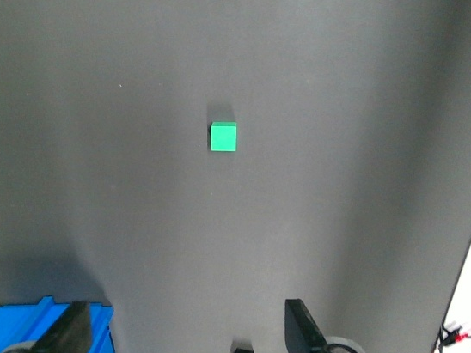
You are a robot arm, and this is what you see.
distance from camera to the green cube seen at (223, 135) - 18.3 inches
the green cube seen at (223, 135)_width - 1.4 inches
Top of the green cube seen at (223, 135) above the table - 1.1 inches
